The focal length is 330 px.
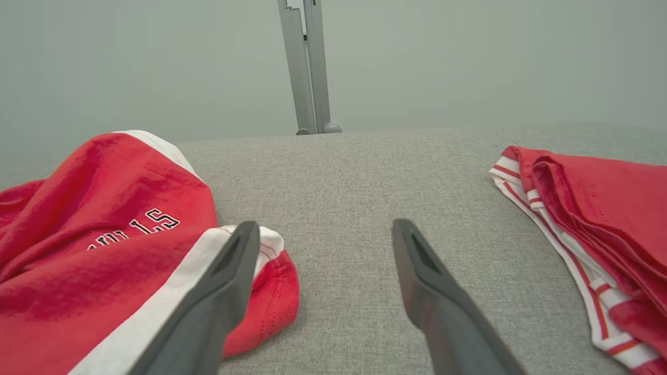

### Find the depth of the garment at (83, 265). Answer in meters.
approx. 0.159 metres

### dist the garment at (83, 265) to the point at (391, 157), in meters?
approx. 0.257 metres

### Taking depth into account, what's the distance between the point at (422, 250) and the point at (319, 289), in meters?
approx. 0.114 metres

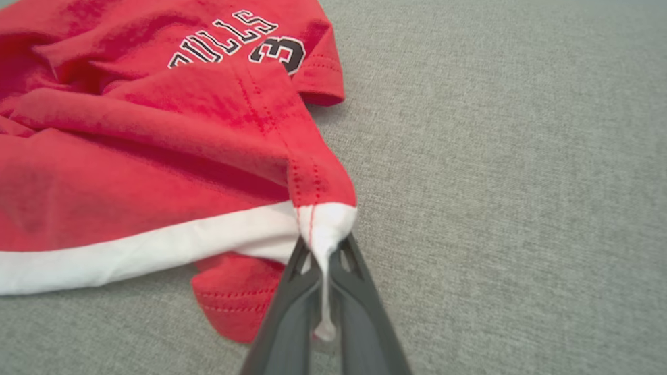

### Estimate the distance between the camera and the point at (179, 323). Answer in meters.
approx. 0.115 metres

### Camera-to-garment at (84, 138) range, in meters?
approx. 0.139 metres

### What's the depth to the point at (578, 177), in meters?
approx. 0.145 metres

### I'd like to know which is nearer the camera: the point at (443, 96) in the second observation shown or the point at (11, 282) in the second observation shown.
the point at (11, 282) in the second observation shown

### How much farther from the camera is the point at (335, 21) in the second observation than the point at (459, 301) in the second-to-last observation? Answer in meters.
0.164 metres

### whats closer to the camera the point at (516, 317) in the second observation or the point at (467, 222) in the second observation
the point at (516, 317) in the second observation

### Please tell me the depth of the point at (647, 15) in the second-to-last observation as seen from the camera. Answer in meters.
approx. 0.537 metres

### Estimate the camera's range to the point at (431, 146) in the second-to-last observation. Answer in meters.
approx. 0.343 metres

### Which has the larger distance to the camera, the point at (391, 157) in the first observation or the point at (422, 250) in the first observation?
the point at (391, 157) in the first observation

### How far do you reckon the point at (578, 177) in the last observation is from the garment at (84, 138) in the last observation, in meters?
approx. 0.214 metres

